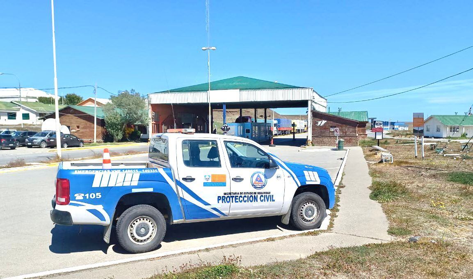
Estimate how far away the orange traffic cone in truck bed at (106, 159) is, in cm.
634.4
